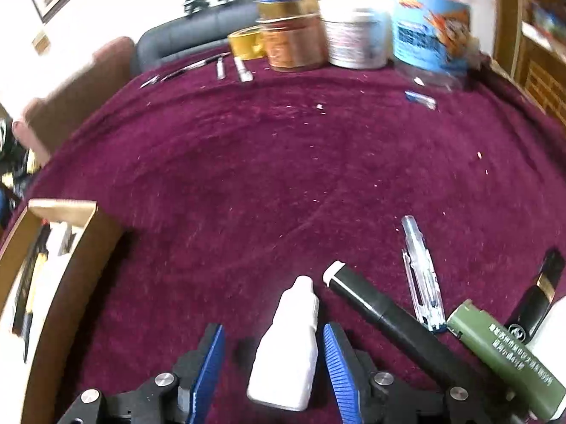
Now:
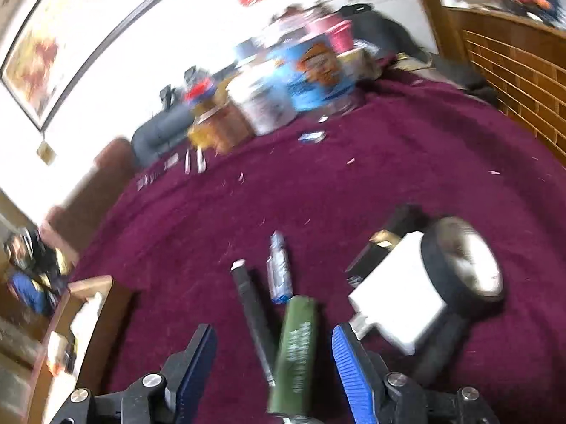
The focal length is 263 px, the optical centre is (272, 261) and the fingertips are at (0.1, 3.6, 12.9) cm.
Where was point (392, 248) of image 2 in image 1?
[552, 304]
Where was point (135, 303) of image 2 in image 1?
[126, 247]
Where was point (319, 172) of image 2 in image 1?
[439, 148]
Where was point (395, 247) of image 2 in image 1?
[558, 306]
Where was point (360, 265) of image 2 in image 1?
[525, 308]
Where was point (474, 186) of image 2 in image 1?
out of view
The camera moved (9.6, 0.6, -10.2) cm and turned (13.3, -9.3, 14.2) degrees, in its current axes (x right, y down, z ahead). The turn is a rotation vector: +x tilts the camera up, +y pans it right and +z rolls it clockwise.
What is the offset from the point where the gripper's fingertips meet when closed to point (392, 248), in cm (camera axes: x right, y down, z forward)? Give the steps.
Same point in image 1: (552, 304)
Lens distortion: too large to triangulate
Depth by eye: about 15.5 cm
Right of the camera: about 7.6 cm
Down from the camera: about -0.8 cm
Offset = (right, down, depth) - fingertips = (7.6, -0.8, 15.5) - (0.1, 3.6, 12.9) = (7.5, -4.4, 2.6) cm
Would closing now pinch that exact spot? no
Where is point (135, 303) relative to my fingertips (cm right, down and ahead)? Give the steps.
Same point in image 1: (126, 247)
Lens distortion: too large to triangulate
Depth by eye: about 29.9 cm
Right of the camera: about -17.5 cm
Down from the camera: about 5.4 cm
Offset = (right, down, depth) - fingertips = (-17.5, 5.4, 29.9) - (0.1, 3.6, 12.9) = (-17.6, 1.8, 17.0) cm
Would closing now pinch that exact spot? no
